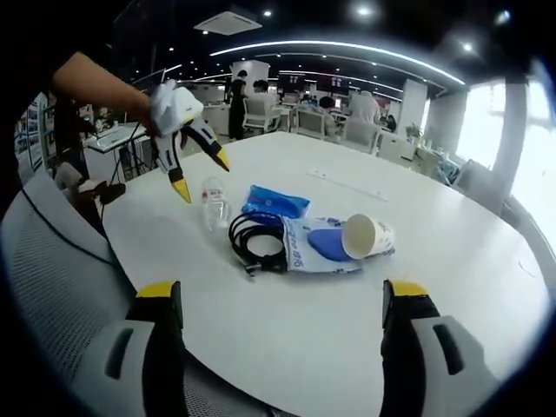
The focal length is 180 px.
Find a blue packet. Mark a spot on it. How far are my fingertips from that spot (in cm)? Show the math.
Where the fingertips would meet: at (296, 279), depth ≈ 12.8 cm
Blue packet: at (265, 200), depth ≈ 39.4 cm
Ahead = object depth − fingertip depth = 39.4 − 12.8 = 26.6 cm
Right of the fingertips ≈ -4.5 cm
Down from the fingertips ≈ -6.5 cm
Total distance = √(ahead² + right² + down²) = √(26.6² + (-4.5)² + (-6.5)²) = 27.7 cm
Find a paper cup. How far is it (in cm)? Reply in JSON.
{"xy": [367, 236], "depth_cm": 25.3}
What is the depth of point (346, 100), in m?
2.67
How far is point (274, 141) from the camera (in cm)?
95.4
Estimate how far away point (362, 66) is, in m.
3.97
